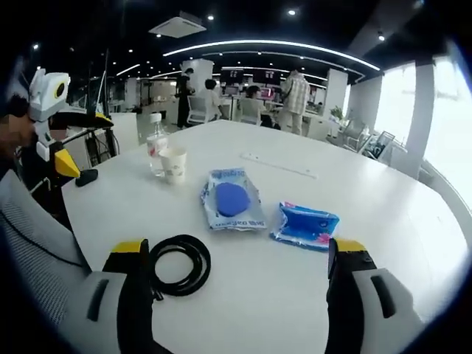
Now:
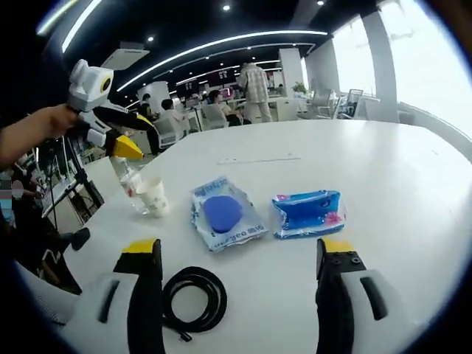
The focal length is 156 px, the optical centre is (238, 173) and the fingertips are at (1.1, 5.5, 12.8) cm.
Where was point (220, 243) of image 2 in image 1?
[222, 223]
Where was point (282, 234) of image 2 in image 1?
[277, 236]
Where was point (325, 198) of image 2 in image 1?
[325, 218]
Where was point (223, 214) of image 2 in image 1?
[231, 200]
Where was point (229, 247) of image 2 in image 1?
[229, 229]
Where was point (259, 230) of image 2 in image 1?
[259, 225]
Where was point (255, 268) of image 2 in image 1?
[244, 256]
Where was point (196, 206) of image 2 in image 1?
[209, 186]
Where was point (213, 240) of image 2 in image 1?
[216, 219]
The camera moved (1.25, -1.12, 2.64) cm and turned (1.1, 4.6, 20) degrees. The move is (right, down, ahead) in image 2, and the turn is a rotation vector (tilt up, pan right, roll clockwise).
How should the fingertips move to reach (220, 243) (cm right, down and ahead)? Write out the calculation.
In image 1: (222, 223)
Lens distortion: too large to triangulate
Estimated depth ~ 24.0 cm
Right of the camera ~ -3.0 cm
Down from the camera ~ 11.5 cm
From the fingertips = (right, down, depth) - fingertips = (-3.0, 11.5, 24.0) - (1.1, 5.5, 12.8) = (-4.1, 6.0, 11.2) cm
If I closed now, would that point be between the fingertips? no
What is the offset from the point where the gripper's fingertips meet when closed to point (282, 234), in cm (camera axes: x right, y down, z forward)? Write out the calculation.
In image 1: (277, 236)
Lens distortion: too large to triangulate
Estimated depth ~ 24.3 cm
Right of the camera ~ 7.4 cm
Down from the camera ~ 10.4 cm
From the fingertips = (right, down, depth) - fingertips = (7.4, 10.4, 24.3) - (1.1, 5.5, 12.8) = (6.3, 4.9, 11.5) cm
If I closed now, would that point be between the fingertips? no
